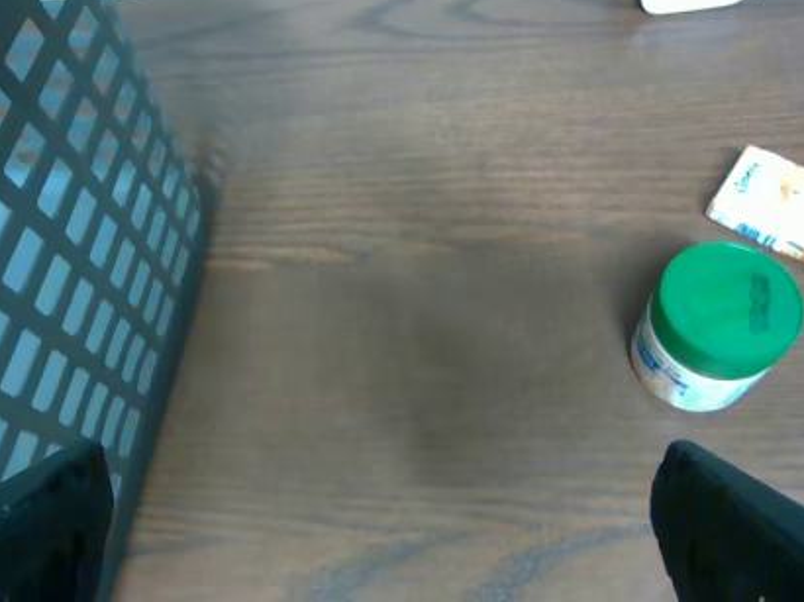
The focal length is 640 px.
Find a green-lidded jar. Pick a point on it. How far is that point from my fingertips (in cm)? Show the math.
Where the fingertips would meet: pixel (372, 475), depth: about 9.5 cm
Green-lidded jar: pixel (722, 318), depth: about 30.6 cm
Ahead = object depth - fingertip depth = 30.6 - 9.5 = 21.1 cm
Right of the fingertips: about 16.7 cm
Down from the fingertips: about -0.1 cm
Straight-line distance = sqrt(ahead^2 + right^2 + down^2) = sqrt(21.1^2 + 16.7^2 + (-0.1)^2) = 26.9 cm
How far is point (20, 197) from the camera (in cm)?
25.5
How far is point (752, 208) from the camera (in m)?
0.399
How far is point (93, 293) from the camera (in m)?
0.310
